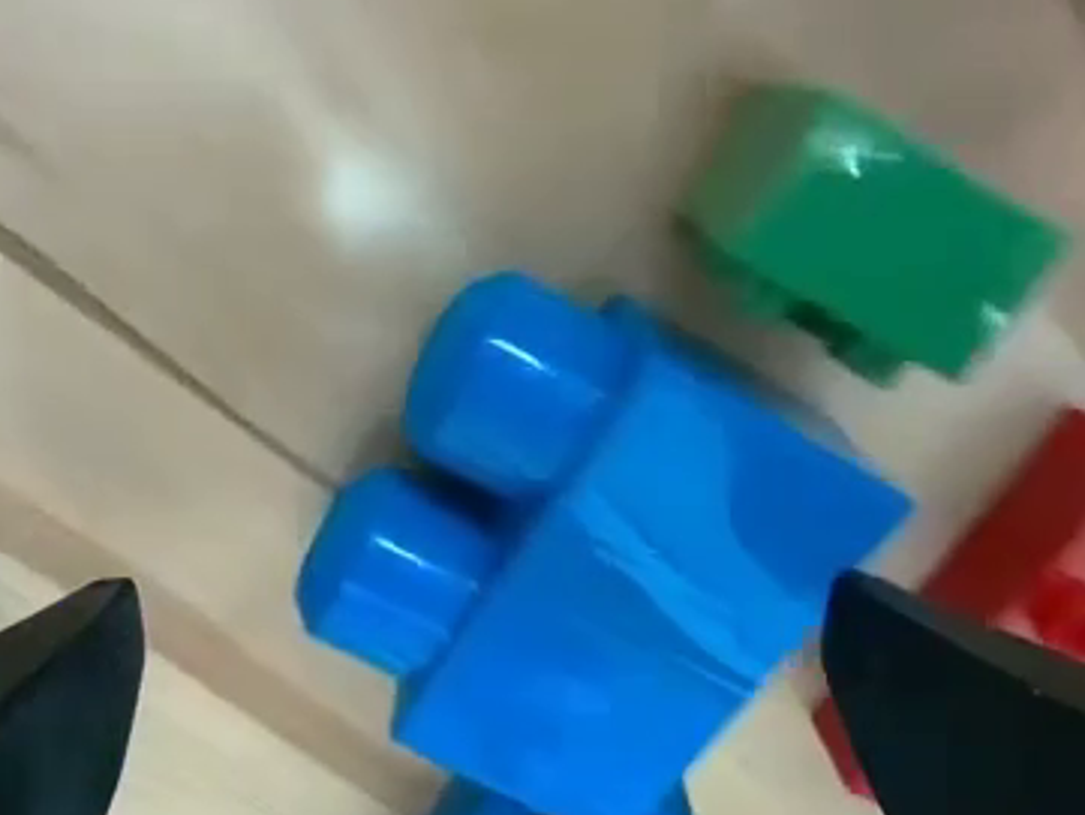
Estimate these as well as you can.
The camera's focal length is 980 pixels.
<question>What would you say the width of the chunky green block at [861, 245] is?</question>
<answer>2.4 cm.</answer>
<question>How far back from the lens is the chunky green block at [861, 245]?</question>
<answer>10.7 cm.</answer>
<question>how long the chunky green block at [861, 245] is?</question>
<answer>4.1 cm.</answer>
